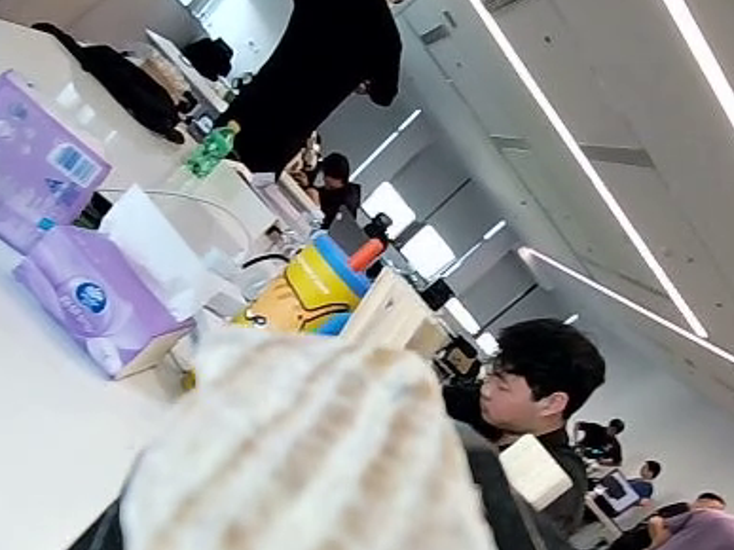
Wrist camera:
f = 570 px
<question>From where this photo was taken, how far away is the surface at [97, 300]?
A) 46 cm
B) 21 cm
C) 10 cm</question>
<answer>A)</answer>
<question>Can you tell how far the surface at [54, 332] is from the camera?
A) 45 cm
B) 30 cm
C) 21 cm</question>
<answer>A)</answer>
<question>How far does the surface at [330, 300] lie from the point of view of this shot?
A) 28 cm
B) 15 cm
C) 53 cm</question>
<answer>C)</answer>
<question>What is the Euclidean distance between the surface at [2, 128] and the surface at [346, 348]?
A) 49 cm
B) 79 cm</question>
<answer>A)</answer>
